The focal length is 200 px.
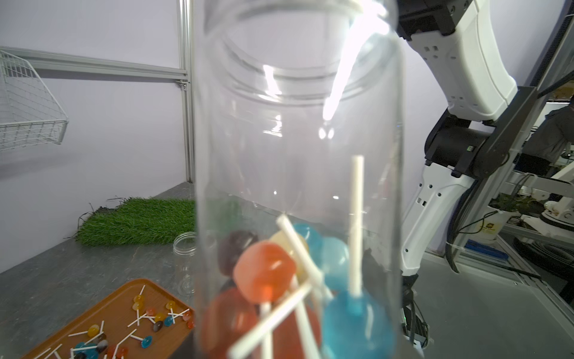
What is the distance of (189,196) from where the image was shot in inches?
30.09

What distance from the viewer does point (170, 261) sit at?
0.490 meters

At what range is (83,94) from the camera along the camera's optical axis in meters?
0.492

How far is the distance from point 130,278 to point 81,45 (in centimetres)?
50.9

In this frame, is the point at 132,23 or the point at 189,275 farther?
the point at 132,23

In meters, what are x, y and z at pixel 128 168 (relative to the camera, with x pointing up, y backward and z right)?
(0.026, -0.636, -0.510)

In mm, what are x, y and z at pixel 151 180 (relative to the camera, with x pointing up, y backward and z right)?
(-12, -728, -498)

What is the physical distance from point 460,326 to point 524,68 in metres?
0.593

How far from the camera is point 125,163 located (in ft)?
2.045

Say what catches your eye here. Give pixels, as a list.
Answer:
- candies (264,273)

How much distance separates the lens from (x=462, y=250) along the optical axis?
623mm

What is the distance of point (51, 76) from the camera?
43.3cm

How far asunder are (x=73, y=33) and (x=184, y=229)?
481mm

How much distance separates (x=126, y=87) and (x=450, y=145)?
31.34 inches

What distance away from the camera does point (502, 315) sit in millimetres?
502

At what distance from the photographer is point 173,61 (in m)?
0.700

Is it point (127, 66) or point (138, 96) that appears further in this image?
point (138, 96)

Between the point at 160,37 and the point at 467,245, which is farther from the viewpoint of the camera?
the point at 467,245
